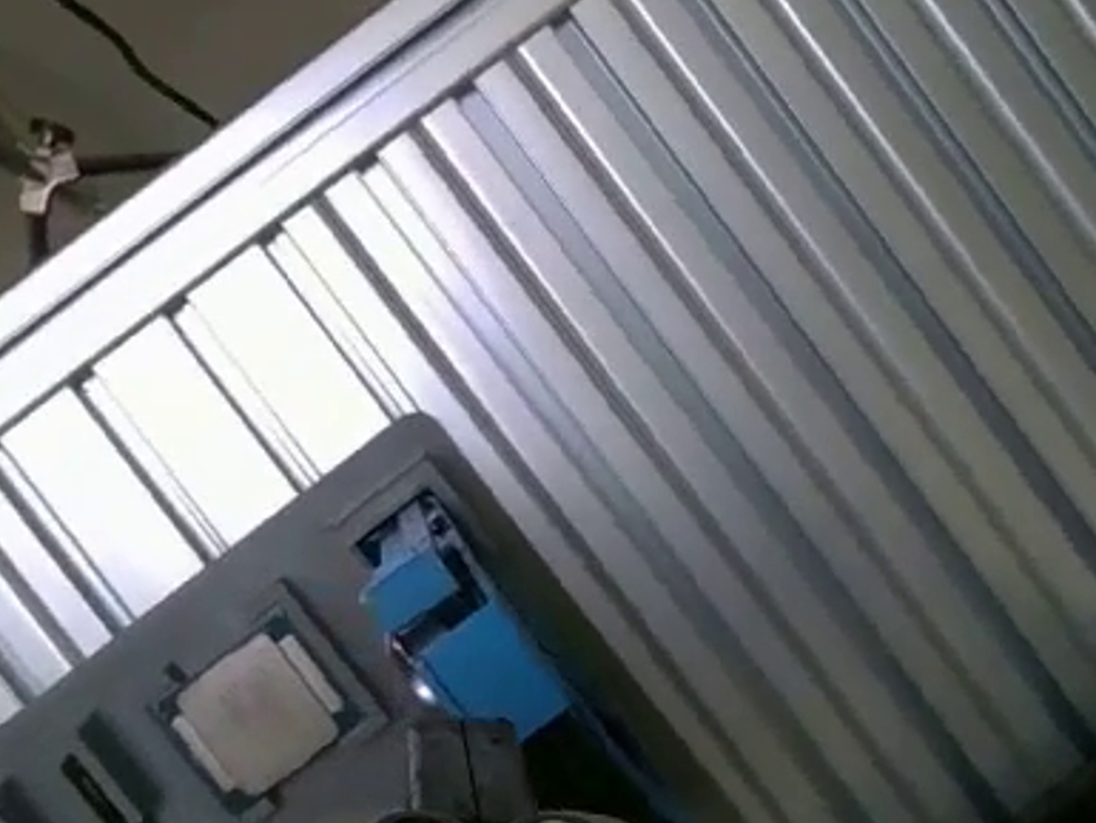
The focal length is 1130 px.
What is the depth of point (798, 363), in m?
0.38
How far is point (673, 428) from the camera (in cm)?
37.6
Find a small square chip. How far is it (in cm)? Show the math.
Position in the image: (251, 710)
Opposite edges: (210, 666), (294, 774)
Apparent size = √((294 - 210)² + (774 - 666)²) = 137 px
True size ≈ 4.4 cm
Distance from the camera = focal length × true size / apparent size = 1130 × 4.4 / 137 = 36.3 cm
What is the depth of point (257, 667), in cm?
35.5
